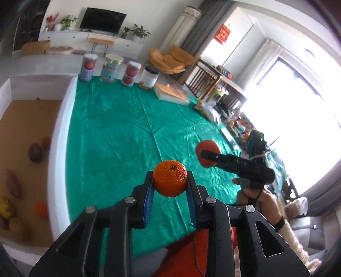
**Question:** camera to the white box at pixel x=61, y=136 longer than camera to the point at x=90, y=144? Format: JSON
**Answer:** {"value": false}

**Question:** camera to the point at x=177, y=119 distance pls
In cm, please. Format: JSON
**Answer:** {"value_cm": 62.6}

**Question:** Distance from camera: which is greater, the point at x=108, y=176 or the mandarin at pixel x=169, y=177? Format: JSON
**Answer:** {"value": "point at x=108, y=176"}

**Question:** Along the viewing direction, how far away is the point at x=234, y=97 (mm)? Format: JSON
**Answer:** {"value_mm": 3087}

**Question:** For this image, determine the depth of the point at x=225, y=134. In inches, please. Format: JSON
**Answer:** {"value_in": 31.1}

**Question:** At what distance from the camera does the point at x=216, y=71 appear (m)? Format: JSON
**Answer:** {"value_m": 2.000}

